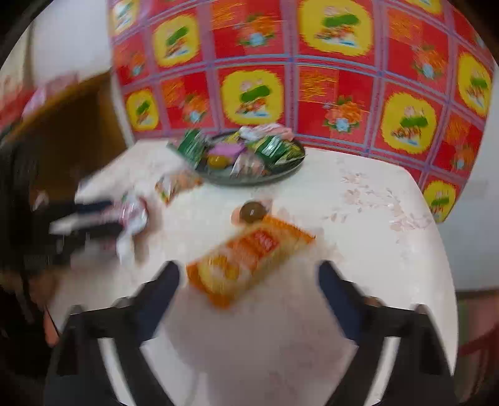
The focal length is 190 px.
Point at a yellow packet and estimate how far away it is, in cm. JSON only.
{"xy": [229, 269], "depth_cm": 13.2}
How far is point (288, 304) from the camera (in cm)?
13.1
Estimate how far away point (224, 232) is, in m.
0.188
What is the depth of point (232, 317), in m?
0.127
